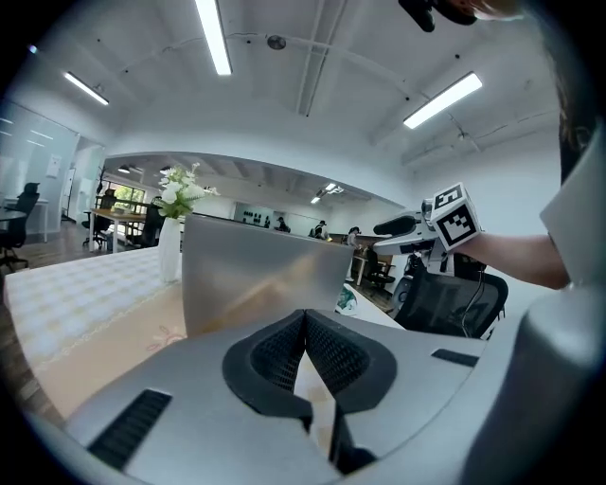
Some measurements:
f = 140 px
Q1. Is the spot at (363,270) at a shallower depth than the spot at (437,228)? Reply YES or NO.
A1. NO

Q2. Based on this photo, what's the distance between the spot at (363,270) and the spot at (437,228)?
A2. 4.58 meters

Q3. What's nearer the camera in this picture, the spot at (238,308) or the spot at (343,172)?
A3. The spot at (238,308)

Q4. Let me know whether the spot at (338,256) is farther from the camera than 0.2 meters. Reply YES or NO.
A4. YES

